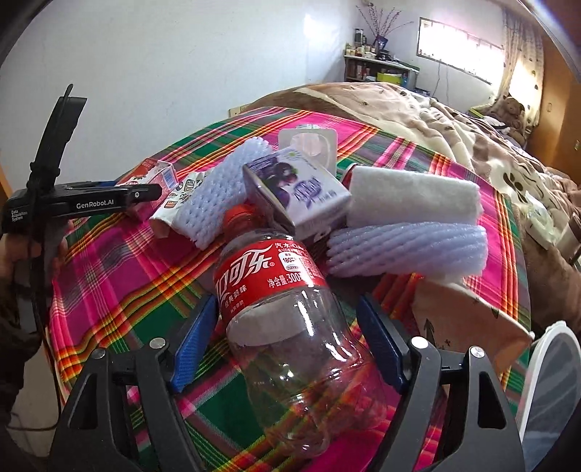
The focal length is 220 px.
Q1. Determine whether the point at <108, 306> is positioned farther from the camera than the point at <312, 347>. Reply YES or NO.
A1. YES

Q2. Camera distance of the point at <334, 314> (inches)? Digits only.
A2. 3.8

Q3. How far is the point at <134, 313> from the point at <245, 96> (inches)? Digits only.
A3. 58.8

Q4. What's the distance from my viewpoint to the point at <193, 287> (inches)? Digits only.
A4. 6.2

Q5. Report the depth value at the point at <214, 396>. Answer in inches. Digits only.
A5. 4.2

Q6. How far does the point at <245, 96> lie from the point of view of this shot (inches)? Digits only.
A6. 48.4

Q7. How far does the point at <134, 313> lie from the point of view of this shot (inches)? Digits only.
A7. 5.4

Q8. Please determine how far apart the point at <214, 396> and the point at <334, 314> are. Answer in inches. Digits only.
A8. 3.5

